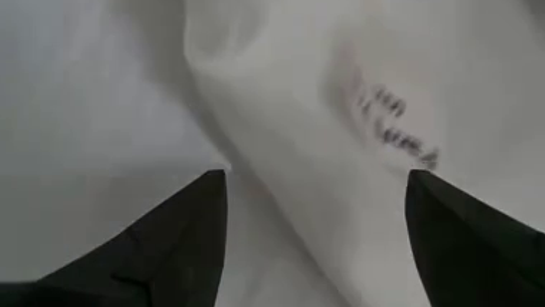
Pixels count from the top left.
[request] camera distance: the spot at pixel (471, 260) less than the spot at pixel (227, 105)?
[reply] Yes
[request] Give me the range from the camera to the spot at pixel (200, 238).
[reply] 3.2 in
[request] what is distance of the spot at pixel (132, 30) to the camera
[reply] 5.1 in
[request] Using depth, how far is the spot at pixel (511, 33) from the spot at pixel (471, 260)?
[reply] 5.9 in
[request] Which of these two is further from the camera: the spot at pixel (511, 33), the spot at pixel (544, 243)?
[reply] The spot at pixel (511, 33)
[request] At what distance from the camera does the spot at pixel (30, 162) appear?
[reply] 4.7 in
[request] How far does the spot at pixel (200, 238) sit from the spot at pixel (30, 162)?
[reply] 2.5 in
